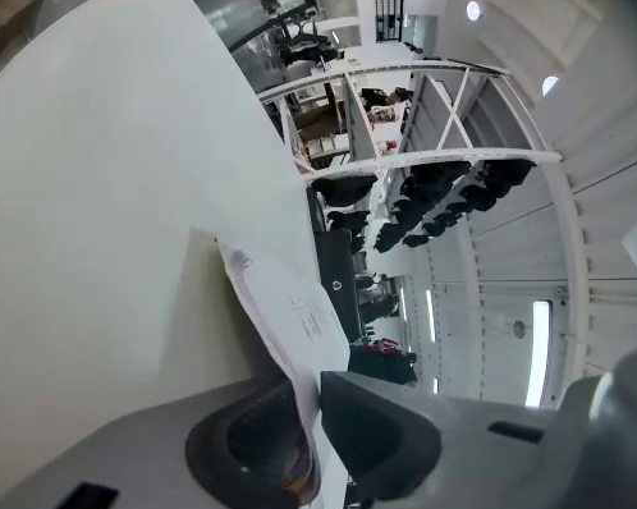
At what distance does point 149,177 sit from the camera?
6.5 centimetres

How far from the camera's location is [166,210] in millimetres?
73

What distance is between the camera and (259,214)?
0.171 m

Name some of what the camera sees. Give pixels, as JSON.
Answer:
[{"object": "book", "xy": [278, 301]}]

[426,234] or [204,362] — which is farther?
[426,234]

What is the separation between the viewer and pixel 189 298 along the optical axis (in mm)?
76

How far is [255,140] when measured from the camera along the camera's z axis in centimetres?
19.1

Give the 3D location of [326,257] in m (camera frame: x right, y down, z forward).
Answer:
(0.018, 0.006, 0.414)

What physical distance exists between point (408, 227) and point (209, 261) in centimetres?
159.4

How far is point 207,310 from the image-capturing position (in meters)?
0.085

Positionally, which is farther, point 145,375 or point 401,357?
point 401,357

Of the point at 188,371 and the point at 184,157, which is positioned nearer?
the point at 188,371

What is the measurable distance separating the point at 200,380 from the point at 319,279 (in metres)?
0.334

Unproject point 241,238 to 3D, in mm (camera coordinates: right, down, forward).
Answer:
(-55, -12, 132)

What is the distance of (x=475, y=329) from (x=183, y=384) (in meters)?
3.834

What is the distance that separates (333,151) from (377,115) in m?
3.389

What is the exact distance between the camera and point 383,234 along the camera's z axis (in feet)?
5.911

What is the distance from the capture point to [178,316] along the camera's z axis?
6.8 cm
